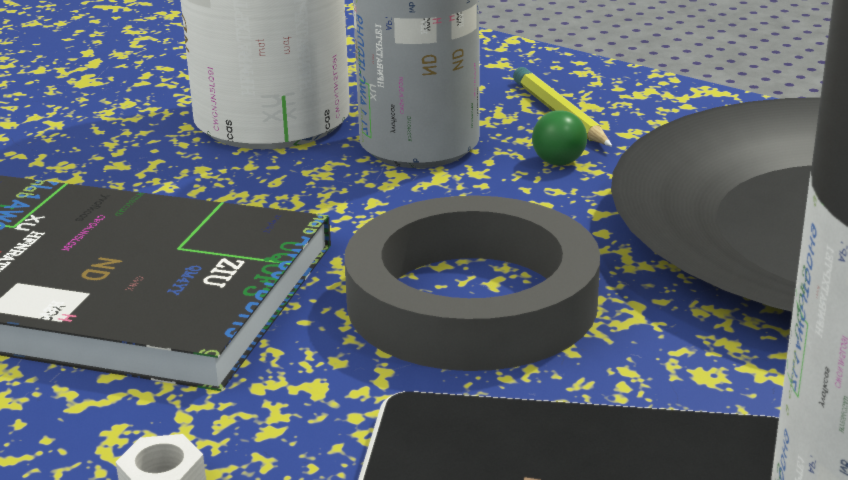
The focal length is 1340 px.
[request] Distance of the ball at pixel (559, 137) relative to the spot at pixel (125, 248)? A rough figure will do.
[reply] 22 centimeters.
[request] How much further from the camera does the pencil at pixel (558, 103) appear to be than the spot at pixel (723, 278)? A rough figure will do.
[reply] 19 centimeters.
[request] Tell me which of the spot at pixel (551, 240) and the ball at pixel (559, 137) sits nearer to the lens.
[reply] The spot at pixel (551, 240).
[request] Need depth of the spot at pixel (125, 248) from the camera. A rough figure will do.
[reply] 59 centimeters.
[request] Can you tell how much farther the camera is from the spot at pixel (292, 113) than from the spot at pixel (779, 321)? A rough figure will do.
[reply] 15 centimeters.
